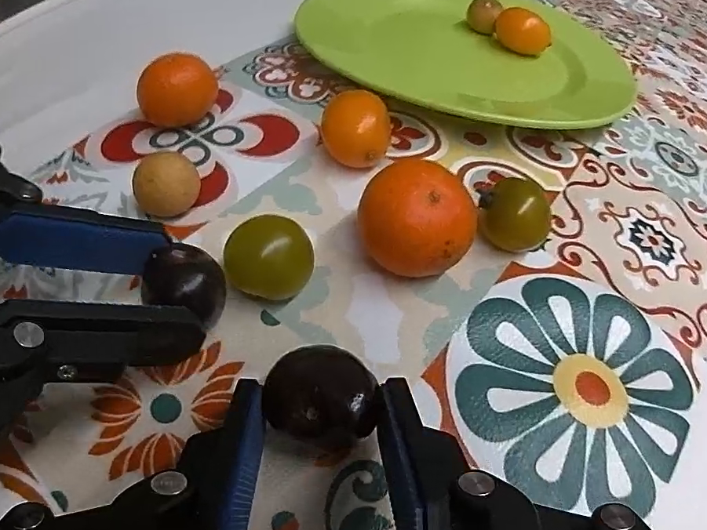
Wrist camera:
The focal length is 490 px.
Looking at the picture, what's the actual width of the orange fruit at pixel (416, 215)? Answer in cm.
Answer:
3.8 cm
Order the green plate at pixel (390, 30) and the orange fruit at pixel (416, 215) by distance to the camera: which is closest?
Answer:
the orange fruit
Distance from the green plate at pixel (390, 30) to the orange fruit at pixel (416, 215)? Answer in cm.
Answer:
19.7 cm
